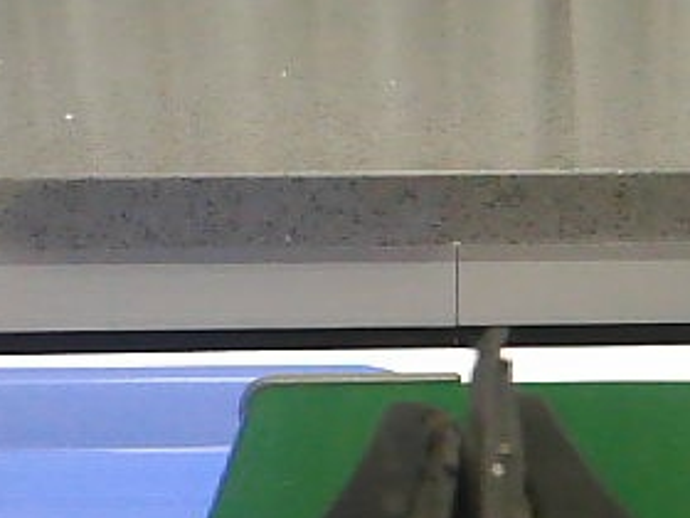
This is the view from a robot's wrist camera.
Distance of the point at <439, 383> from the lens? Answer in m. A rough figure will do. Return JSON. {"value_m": 0.44}
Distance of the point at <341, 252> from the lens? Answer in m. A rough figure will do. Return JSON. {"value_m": 0.62}
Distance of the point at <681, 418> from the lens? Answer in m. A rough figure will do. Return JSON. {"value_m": 0.42}
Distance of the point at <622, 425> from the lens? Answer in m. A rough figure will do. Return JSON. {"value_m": 0.41}
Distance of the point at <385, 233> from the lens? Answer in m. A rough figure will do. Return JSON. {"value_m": 0.61}
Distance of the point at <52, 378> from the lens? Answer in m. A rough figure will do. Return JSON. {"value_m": 0.55}
